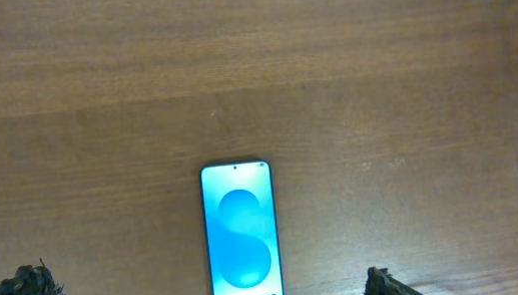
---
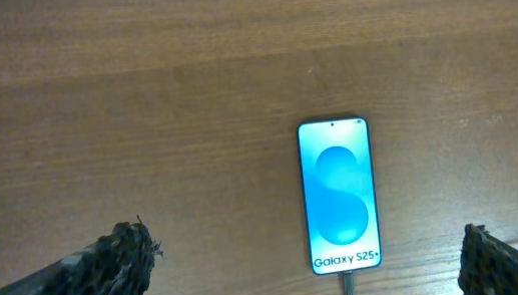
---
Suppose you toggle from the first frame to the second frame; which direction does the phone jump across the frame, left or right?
right

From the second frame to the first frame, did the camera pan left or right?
right

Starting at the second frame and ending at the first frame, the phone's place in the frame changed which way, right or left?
left

